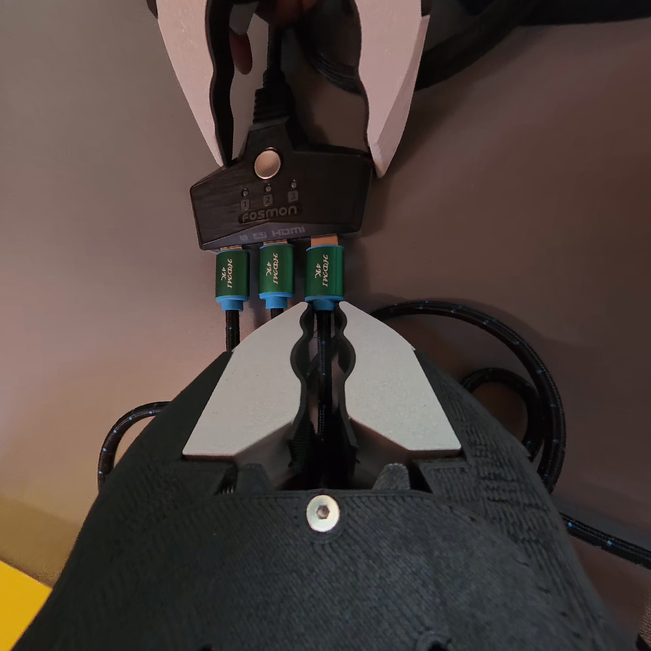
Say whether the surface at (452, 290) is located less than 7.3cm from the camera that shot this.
no
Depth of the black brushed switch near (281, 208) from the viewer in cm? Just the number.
13.5
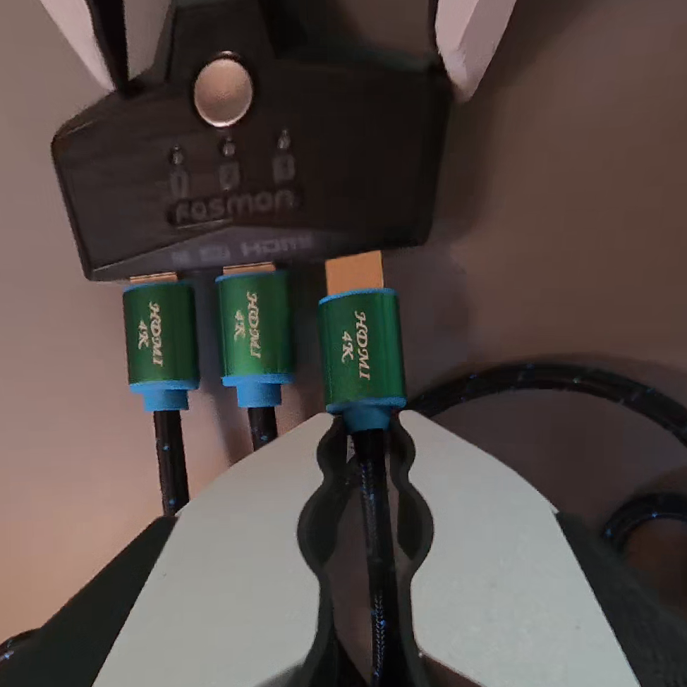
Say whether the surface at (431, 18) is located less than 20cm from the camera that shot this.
yes
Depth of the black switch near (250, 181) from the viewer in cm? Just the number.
14.5
